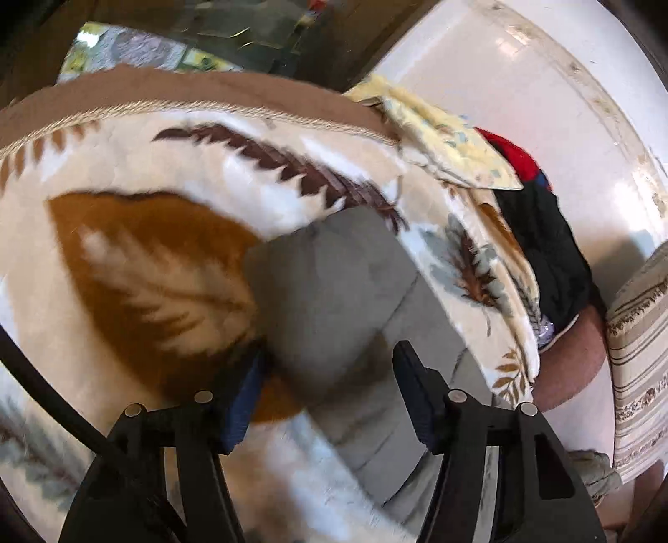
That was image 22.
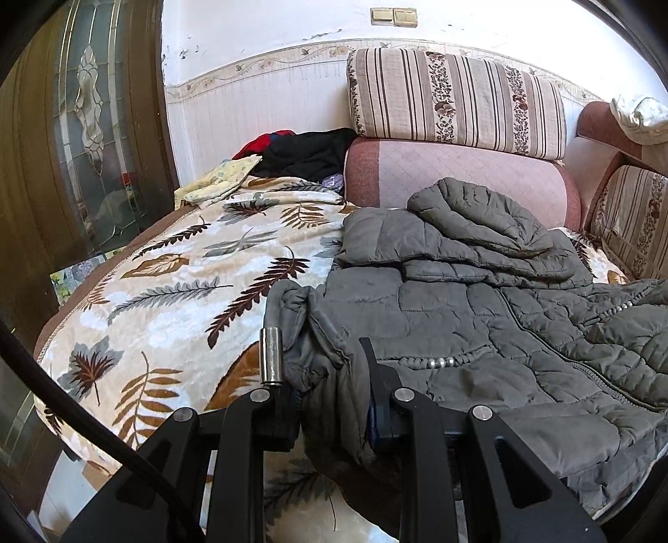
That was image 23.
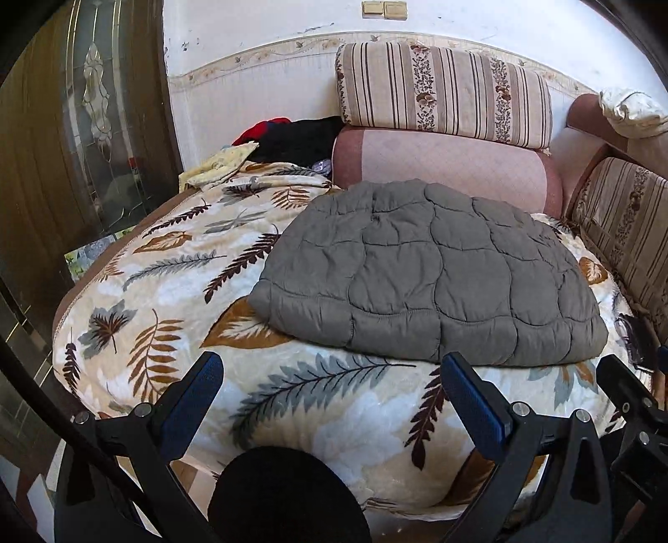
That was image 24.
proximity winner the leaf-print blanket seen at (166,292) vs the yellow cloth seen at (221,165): leaf-print blanket
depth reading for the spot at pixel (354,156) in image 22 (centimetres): 25.2
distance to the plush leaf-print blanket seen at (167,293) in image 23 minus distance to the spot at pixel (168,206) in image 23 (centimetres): -65.6
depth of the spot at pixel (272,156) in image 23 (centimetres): 81.7
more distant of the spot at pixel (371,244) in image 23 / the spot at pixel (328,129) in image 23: spot at pixel (328,129) in image 23
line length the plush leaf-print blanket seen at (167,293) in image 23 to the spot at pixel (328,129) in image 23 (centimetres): 82.7
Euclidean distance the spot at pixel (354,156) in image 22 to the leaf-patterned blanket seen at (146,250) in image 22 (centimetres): 22.2
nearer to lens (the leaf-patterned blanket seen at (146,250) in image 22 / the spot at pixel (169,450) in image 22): spot at pixel (169,450) in image 22
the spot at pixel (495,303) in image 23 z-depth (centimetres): 30.2
